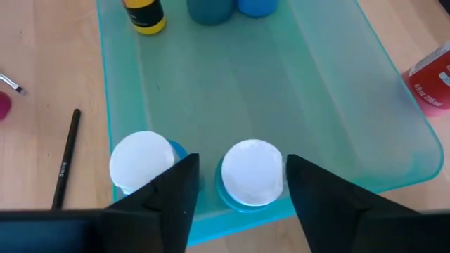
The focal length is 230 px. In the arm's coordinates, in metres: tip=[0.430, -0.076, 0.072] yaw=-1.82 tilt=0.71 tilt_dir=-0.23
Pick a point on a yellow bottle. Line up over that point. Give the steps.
Yellow bottle: at (144, 16)
Going straight down, the gripper lands at: (246, 163)
Error right in the picture ≈ -0.086 m
Error up in the picture ≈ 0.145 m
Picture right, in the arm's axes = (cos(yaw), sin(yaw)) = (cos(-1.82), sin(-1.82)) = (-0.247, -0.969)
Picture up, in the arm's axes = (-sin(yaw), cos(yaw)) = (0.969, -0.247)
Move = error right × picture right + error up × picture up = -0.086 × (-0.247, -0.969) + 0.145 × (0.969, -0.247) = (0.162, 0.048) m
Goal = tip + move = (0.430, -0.076) + (0.162, 0.048) = (0.592, -0.028) m
Length of the move = √(0.162² + 0.048²) = 0.169 m
Already lined up (within 0.02 m)? 0.169 ≥ 0.02, so no
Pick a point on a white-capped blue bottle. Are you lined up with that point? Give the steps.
White-capped blue bottle: at (251, 175)
Going straight down, the gripper lands at: (246, 163)
Error right in the picture ≈ 0.001 m
Error up in the picture ≈ -0.008 m
Picture right, in the arm's axes = (cos(yaw), sin(yaw)) = (cos(-1.82), sin(-1.82)) = (-0.247, -0.969)
Picture up, in the arm's axes = (-sin(yaw), cos(yaw)) = (0.969, -0.247)
Move = error right × picture right + error up × picture up = 0.001 × (-0.247, -0.969) + (-0.008) × (0.969, -0.247) = (-0.008, 0.001) m
Goal = tip + move = (0.430, -0.076) + (-0.008, 0.001) = (0.422, -0.075) m
Length of the move = √((-0.008)² + 0.001²) = 0.008 m
Lined up (within 0.02 m)? 0.008 < 0.02, so yes
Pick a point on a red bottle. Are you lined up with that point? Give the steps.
Red bottle: at (429, 80)
Going straight down, the gripper lands at: (246, 163)
Error right in the picture ≈ 0.152 m
Error up in the picture ≈ 0.075 m
Picture right, in the arm's axes = (cos(yaw), sin(yaw)) = (cos(-1.82), sin(-1.82)) = (-0.247, -0.969)
Picture up, in the arm's axes = (-sin(yaw), cos(yaw)) = (0.969, -0.247)
Move = error right × picture right + error up × picture up = 0.152 × (-0.247, -0.969) + 0.075 × (0.969, -0.247) = (0.035, -0.166) m
Goal = tip + move = (0.430, -0.076) + (0.035, -0.166) = (0.465, -0.242) m
Length of the move = √(0.035² + (-0.166)²) = 0.170 m
Lined up (within 0.02 m)? 0.170 ≥ 0.02, so no
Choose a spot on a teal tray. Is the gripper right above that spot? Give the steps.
Teal tray: at (337, 91)
Going straight down, the gripper lands at: (246, 163)
Error right in the picture ≈ 0.094 m
Error up in the picture ≈ 0.083 m
Picture right, in the arm's axes = (cos(yaw), sin(yaw)) = (cos(-1.82), sin(-1.82)) = (-0.247, -0.969)
Picture up, in the arm's axes = (-sin(yaw), cos(yaw)) = (0.969, -0.247)
Move = error right × picture right + error up × picture up = 0.094 × (-0.247, -0.969) + 0.083 × (0.969, -0.247) = (0.057, -0.112) m
Goal = tip + move = (0.430, -0.076) + (0.057, -0.112) = (0.487, -0.188) m
Length of the move = √(0.057² + (-0.112)²) = 0.126 m
Lined up (within 0.02 m)? 0.126 ≥ 0.02, so no
